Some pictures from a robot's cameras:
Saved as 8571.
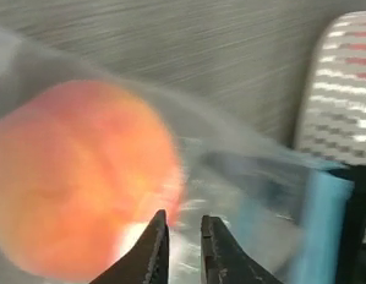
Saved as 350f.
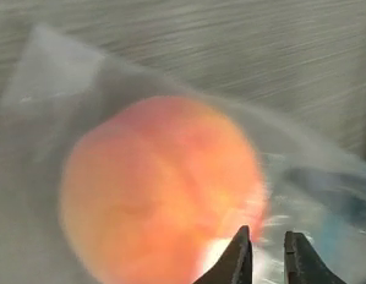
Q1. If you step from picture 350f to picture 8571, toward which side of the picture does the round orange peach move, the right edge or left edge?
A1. Left edge

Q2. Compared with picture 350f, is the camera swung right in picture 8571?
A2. Yes

